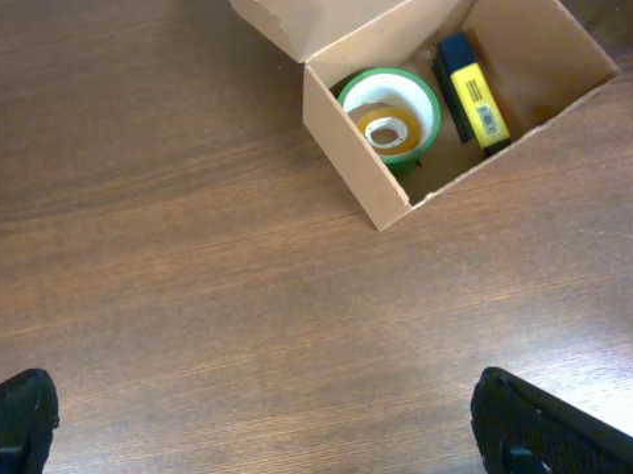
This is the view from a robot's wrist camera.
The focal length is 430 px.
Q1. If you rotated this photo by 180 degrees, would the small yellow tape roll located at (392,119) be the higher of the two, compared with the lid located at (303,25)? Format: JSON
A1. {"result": "yes"}

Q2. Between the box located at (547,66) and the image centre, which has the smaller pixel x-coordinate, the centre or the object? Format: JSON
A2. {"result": "the centre"}

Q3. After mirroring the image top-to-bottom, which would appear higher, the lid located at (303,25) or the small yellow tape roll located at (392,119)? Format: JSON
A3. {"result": "the small yellow tape roll"}

